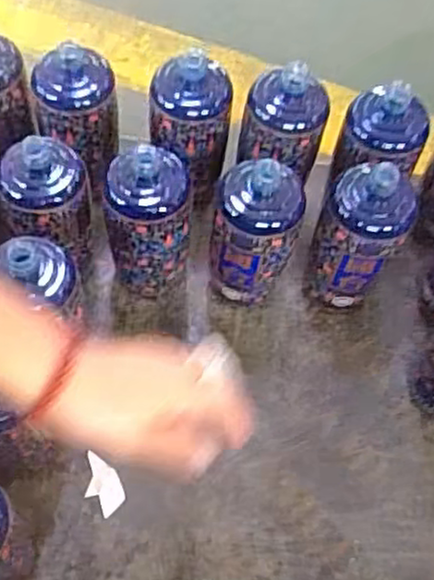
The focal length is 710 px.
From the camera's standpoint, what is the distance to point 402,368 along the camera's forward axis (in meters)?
0.759

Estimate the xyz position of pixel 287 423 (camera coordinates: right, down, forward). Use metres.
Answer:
(0.071, 0.136, 0.712)

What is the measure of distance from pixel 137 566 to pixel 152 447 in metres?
0.272

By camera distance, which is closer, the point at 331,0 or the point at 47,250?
the point at 47,250

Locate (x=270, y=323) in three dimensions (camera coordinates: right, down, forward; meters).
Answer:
(0.057, 0.038, 0.774)

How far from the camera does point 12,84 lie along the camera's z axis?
70.9cm

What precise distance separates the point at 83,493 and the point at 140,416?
0.294m

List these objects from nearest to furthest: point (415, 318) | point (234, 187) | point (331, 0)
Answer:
1. point (234, 187)
2. point (415, 318)
3. point (331, 0)

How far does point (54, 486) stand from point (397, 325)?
401mm

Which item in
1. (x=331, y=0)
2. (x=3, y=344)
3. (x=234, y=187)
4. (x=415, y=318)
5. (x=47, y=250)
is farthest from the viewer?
(x=331, y=0)

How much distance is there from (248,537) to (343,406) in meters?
0.168

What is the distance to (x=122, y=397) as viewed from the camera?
406mm

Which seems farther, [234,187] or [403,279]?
[403,279]

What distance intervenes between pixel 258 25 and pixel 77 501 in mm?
948

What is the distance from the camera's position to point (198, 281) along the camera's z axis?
771mm

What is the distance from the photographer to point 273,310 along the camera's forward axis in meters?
0.782

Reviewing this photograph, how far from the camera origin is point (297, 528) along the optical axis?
26.09 inches

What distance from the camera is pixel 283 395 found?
73.1 cm

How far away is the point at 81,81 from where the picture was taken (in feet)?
2.298

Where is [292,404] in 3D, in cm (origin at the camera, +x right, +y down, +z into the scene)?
(7.7, 11.9, 72.6)

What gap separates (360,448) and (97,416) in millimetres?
391

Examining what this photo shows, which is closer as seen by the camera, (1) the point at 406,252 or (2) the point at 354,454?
(2) the point at 354,454

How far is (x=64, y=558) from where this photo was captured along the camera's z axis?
617mm
